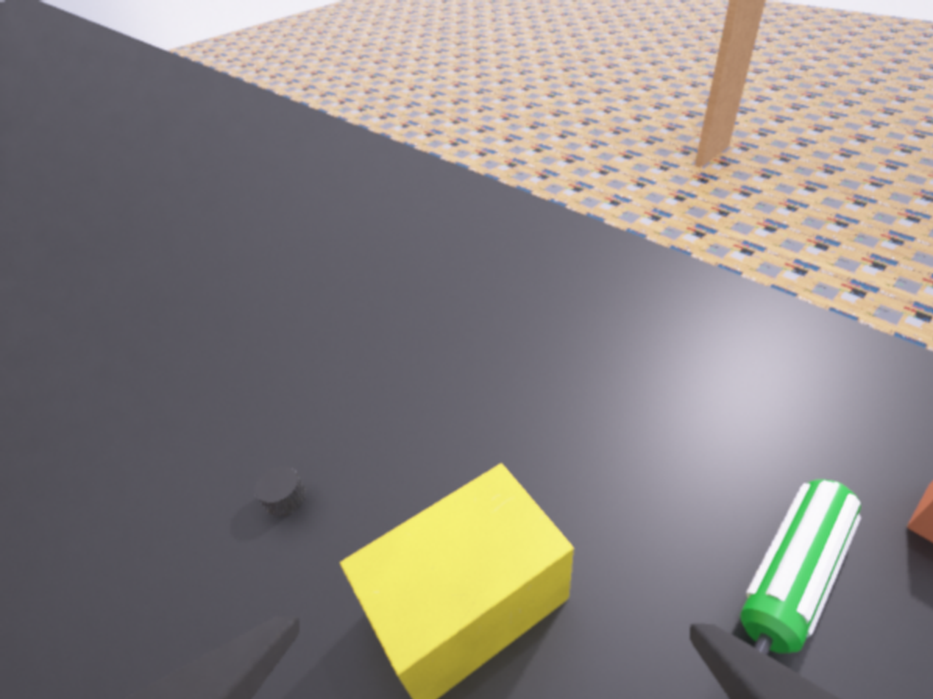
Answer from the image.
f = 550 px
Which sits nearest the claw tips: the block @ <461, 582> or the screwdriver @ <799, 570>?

the block

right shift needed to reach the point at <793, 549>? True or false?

true

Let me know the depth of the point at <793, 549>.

7.9 inches

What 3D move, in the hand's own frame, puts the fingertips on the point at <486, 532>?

0.1 inches to the left / 0.0 inches up / 2.8 inches forward

